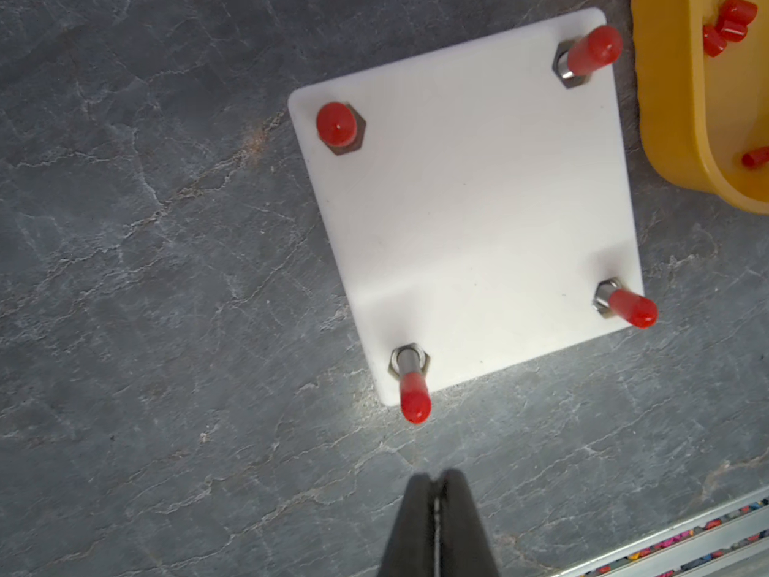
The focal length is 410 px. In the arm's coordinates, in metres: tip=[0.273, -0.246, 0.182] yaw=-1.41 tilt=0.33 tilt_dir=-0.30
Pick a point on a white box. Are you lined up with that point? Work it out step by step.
White box: at (472, 206)
Where the gripper would land: (414, 427)
Gap right in the picture ≈ 0.023 m
Gap up in the picture ≈ 0.060 m
Picture right, in the arm's axes = (cos(yaw), sin(yaw)) = (cos(-1.41), sin(-1.41)) = (0.160, -0.987)
Picture up, in the arm's axes = (-sin(yaw), cos(yaw)) = (0.987, 0.160)
Move = gap right × picture right + gap up × picture up = 0.023 × (0.160, -0.987) + 0.060 × (0.987, 0.160) = (0.063, -0.013) m
Target = tip + move = (0.273, -0.246) + (0.063, -0.013) = (0.336, -0.259) m
Length of the move = √(0.063² + (-0.013)²) = 0.064 m
Lined up (within 0.02 m)? 0.064 ≥ 0.02, so no
